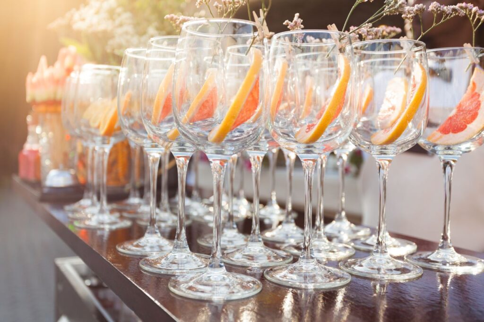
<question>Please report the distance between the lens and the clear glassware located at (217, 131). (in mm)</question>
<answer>approx. 591 millimeters</answer>
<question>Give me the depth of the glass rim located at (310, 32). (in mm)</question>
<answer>approx. 621 millimeters</answer>
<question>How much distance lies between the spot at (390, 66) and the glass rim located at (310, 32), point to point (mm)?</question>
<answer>approx. 87 millimeters</answer>
